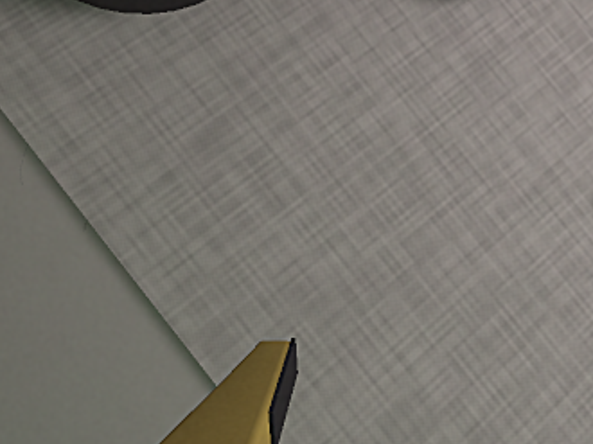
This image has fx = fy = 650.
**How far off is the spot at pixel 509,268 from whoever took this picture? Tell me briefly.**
25.0 cm from the camera.

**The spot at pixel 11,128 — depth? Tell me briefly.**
25.4 cm or so.

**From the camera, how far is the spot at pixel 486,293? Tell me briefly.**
Estimated at 24.9 cm.

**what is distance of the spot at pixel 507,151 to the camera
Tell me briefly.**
Roughly 25.5 cm from the viewpoint.

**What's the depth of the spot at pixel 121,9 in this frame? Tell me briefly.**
25.5 cm from the camera.

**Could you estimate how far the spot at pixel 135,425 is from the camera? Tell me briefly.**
Roughly 24.4 cm from the viewpoint.

